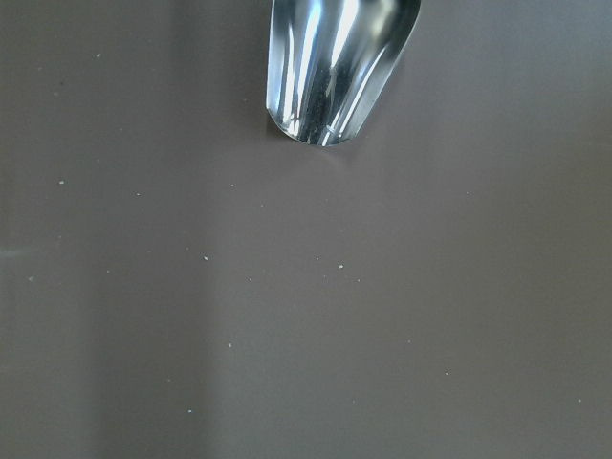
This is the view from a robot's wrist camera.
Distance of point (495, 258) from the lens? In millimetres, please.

about 347 millimetres

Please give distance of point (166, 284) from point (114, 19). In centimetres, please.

about 19.7 centimetres

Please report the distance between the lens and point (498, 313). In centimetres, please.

about 35.0 centimetres

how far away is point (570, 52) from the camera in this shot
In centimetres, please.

about 34.1 centimetres

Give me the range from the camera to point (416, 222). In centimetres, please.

about 34.1 centimetres

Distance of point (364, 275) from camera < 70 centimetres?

yes

